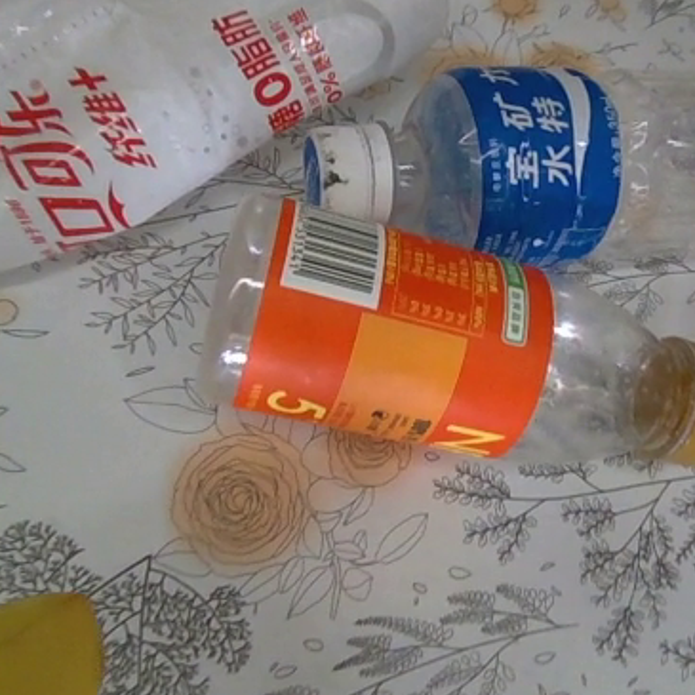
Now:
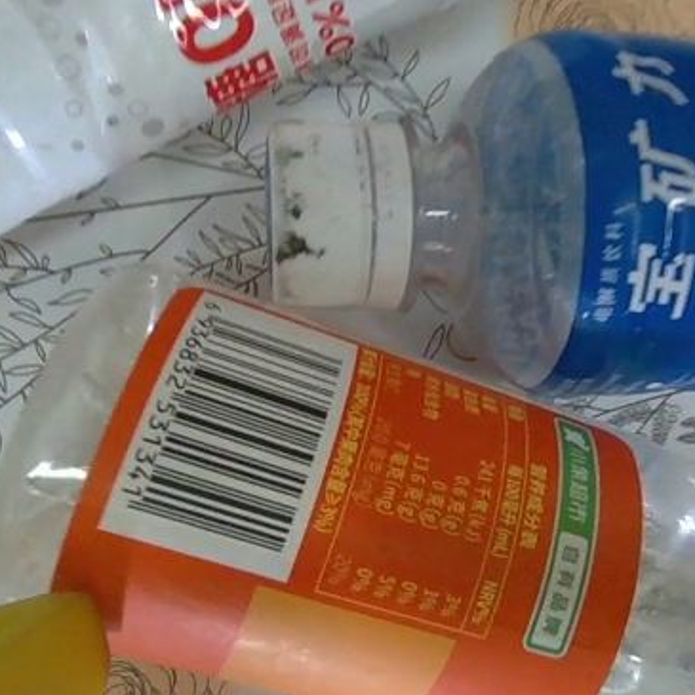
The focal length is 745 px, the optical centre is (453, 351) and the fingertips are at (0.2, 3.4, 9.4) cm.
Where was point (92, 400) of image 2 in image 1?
[256, 251]
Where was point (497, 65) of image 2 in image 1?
[423, 90]
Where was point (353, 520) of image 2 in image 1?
[403, 278]
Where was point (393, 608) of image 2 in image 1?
[432, 321]
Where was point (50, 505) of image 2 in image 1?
[250, 291]
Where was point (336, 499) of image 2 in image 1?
[393, 269]
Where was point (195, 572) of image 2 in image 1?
[327, 302]
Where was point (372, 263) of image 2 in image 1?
[373, 189]
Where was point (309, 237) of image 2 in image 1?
[340, 173]
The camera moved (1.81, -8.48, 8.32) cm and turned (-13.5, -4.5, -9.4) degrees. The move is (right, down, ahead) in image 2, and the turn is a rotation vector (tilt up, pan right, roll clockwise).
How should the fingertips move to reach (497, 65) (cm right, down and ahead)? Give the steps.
In image 1: (423, 90)
Lens distortion: small
Corrected for the turn = (423, 90) rotated by (13.5, 4.5, 9.4) degrees = (546, -126)
Shift in y = -126 - 65 = -191 px
Pixels from centre = -126 - 351 = -477 px
Depth = (focal length * move down - pixels from centre * move ahead) / shift = (745 * (-8.48) - (-477) * 8.32) / (-191) = (-6317.6 - (-3968.64)) / (-191) = -2348.96 / (-191) = 12.3 cm
Right of the camera = (x - centre x) * depth / focal length = (497 - 453) * 12.3 / 745 = 0.7 cm
Down from the camera = (y - centre y) * depth / focal length = (65 - 351) * 12.3 / 745 = -4.7 cm
Offset = (right, down, depth) - fingertips = (0.7, -4.7, 12.3) - (0.2, 3.4, 9.4) = (0.5, -8.1, 2.9) cm
Between the fingers? no
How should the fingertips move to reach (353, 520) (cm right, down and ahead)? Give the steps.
In image 1: (403, 278)
Lens distortion: small
Corrected for the turn = (403, 278) rotated by (13.5, 4.5, 9.4) degrees = (489, 91)
Shift in y = 91 - 520 = -429 px
Pixels from centre = 91 - 351 = -260 px
Depth = (focal length * move down - pixels from centre * move ahead) / shift = (745 * (-8.48) - (-260) * 8.32) / (-429) = (-6317.6 - (-2163.2)) / (-429) = -4154.4 / (-429) = 9.7 cm
Right of the camera = (x - centre x) * depth / focal length = (353 - 453) * 9.7 / 745 = -1.3 cm
Down from the camera = (y - centre y) * depth / focal length = (520 - 351) * 9.7 / 745 = 2.2 cm
Offset = (right, down, depth) - fingertips = (-1.3, 2.2, 9.7) - (0.2, 3.4, 9.4) = (-1.5, -1.2, 0.3) cm
Between the fingers? maybe
